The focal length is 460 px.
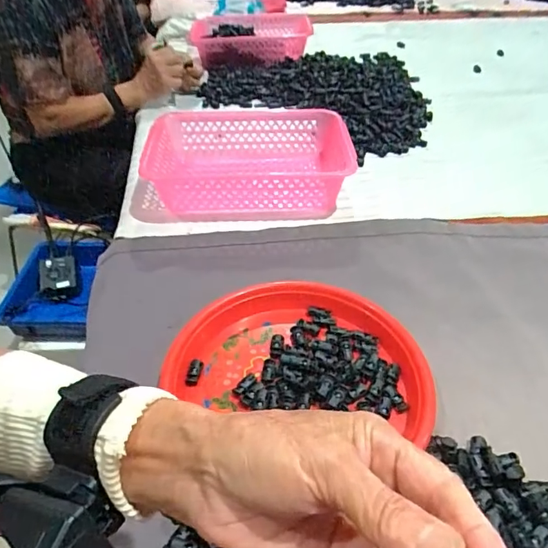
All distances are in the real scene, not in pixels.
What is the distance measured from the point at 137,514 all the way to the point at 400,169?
71.0 centimetres

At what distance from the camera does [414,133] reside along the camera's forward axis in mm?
878

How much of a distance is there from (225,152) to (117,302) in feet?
1.178

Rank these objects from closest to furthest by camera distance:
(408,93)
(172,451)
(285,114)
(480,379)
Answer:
1. (172,451)
2. (480,379)
3. (285,114)
4. (408,93)

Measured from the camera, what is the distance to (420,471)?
17.8 cm

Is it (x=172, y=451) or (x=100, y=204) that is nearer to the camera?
(x=172, y=451)

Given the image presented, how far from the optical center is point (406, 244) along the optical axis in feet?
2.064

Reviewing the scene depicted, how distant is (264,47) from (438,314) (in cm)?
89.5

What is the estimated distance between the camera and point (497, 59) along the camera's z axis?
3.987 feet

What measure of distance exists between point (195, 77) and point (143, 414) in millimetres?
972

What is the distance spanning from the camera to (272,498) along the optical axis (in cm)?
17.1

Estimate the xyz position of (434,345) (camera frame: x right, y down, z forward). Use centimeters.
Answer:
(17.8, 7.9, 50.3)

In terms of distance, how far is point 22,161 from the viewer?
3.387ft

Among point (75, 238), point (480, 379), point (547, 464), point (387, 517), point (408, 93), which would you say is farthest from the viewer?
point (75, 238)

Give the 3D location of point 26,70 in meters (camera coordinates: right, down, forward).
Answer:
(-0.446, -0.365, 0.830)

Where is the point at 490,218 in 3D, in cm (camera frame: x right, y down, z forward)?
(32.2, -8.2, 68.2)

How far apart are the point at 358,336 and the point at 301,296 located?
0.082 metres

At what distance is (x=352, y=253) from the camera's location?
0.619 meters

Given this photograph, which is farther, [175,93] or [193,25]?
[193,25]

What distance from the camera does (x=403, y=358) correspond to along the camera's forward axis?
474 mm

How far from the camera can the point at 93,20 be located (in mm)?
978

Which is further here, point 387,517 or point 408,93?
point 408,93

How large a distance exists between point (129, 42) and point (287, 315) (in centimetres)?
90.6
